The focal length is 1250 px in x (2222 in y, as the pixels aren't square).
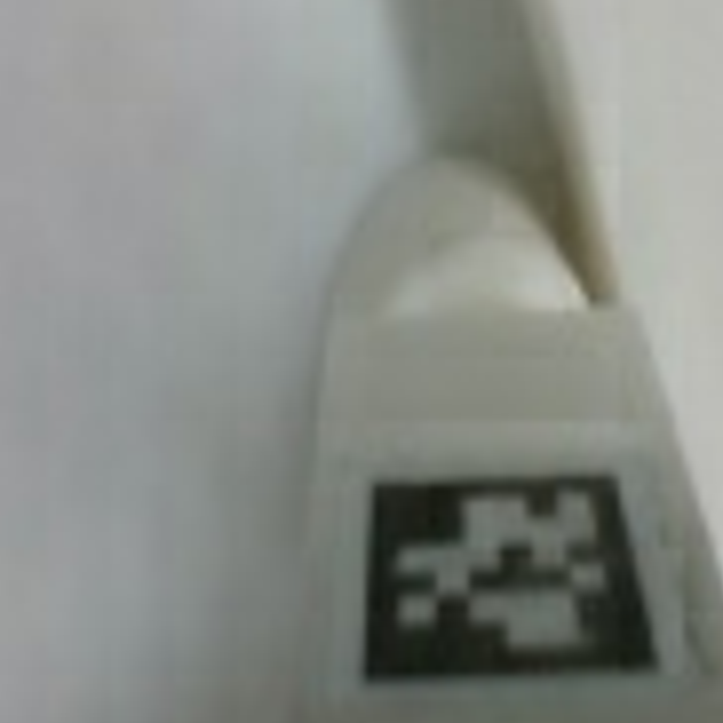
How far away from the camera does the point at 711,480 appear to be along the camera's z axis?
0.459 ft

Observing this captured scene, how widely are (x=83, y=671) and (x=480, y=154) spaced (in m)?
0.063

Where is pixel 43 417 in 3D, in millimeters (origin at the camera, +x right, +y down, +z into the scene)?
(-39, 4, 159)

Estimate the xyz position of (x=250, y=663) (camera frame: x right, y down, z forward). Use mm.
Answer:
(-15, 22, 166)

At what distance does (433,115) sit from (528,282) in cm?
2.2

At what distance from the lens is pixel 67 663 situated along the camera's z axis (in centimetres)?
16.4

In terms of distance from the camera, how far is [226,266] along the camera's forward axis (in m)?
0.158

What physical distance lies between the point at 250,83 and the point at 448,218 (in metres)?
0.027

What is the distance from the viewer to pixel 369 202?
0.158 m

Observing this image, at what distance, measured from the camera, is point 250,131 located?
0.511 feet

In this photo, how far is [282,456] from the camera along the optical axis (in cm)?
16.2

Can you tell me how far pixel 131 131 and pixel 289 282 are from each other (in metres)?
0.022

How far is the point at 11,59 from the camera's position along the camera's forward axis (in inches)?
6.01

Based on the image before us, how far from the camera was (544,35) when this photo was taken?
0.155 m

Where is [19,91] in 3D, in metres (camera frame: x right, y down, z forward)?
(-0.041, -0.018, 0.153)

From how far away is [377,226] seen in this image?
0.501 ft
